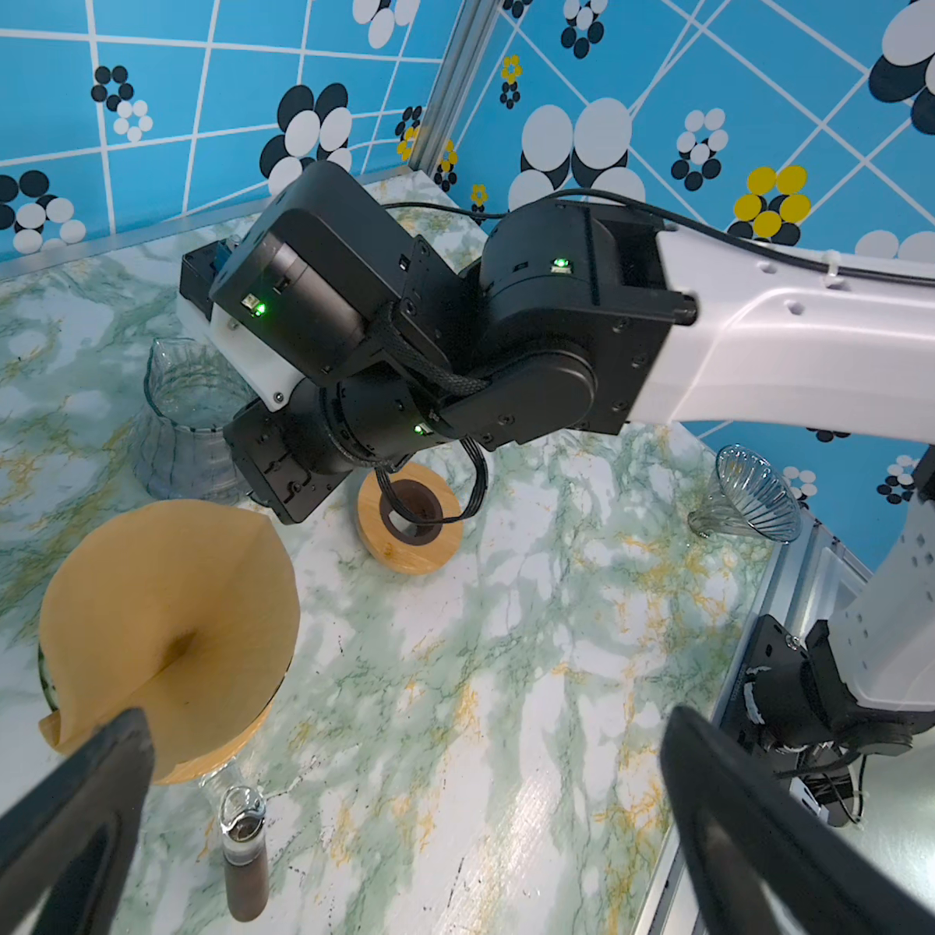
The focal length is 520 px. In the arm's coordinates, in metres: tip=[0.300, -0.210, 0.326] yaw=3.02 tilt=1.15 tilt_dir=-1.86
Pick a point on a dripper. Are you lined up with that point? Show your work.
Dripper: at (213, 763)
Where the gripper would land, going straight down: (251, 817)
Gap right in the picture ≈ -0.026 m
Gap up in the picture ≈ 0.011 m
Picture right, in the arm's axes = (cos(yaw), sin(yaw)) = (cos(3.02), sin(3.02)) = (-0.993, 0.121)
Picture up, in the arm's axes = (-sin(yaw), cos(yaw)) = (-0.121, -0.993)
Move = gap right * picture right + gap up * picture up = -0.026 * (-0.993, 0.121) + 0.011 * (-0.121, -0.993) = (0.024, -0.014) m
Goal = tip + move = (0.300, -0.210) + (0.024, -0.014) = (0.324, -0.224) m
Distance to move = sqrt(0.024^2 + (-0.014)^2) = 0.028 m
Lined up (within 0.02 m)? 0.028 >= 0.02, so no
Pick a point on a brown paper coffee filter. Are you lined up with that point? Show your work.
Brown paper coffee filter: at (174, 623)
Where the gripper would land, going straight down: (251, 817)
Gap right in the picture ≈ -0.052 m
Gap up in the picture ≈ 0.071 m
Picture right, in the arm's axes = (cos(yaw), sin(yaw)) = (cos(3.02), sin(3.02)) = (-0.993, 0.121)
Picture up, in the arm's axes = (-sin(yaw), cos(yaw)) = (-0.121, -0.993)
Move = gap right * picture right + gap up * picture up = -0.052 * (-0.993, 0.121) + 0.071 * (-0.121, -0.993) = (0.043, -0.077) m
Goal = tip + move = (0.300, -0.210) + (0.043, -0.077) = (0.343, -0.287) m
Distance to move = sqrt(0.043^2 + (-0.077)^2) = 0.088 m
Lined up (within 0.02 m)? 0.088 >= 0.02, so no
